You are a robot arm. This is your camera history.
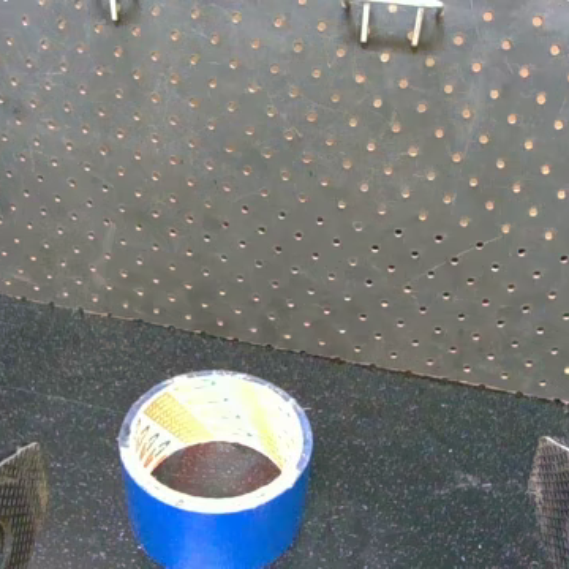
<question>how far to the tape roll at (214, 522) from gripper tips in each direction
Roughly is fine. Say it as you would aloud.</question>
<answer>Left three centimetres, down eleven centimetres, forward six centimetres</answer>
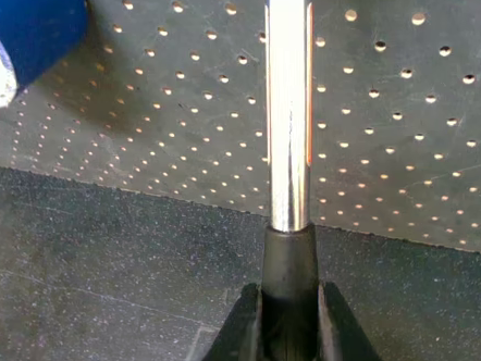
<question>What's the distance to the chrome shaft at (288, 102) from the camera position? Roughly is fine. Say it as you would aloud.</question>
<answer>Eight centimetres</answer>
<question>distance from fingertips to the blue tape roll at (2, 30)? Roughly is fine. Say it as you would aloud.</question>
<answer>Sixteen centimetres</answer>
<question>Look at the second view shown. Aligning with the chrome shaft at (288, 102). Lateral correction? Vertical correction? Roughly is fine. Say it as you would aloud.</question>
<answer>Left zero centimetres, up five centimetres</answer>
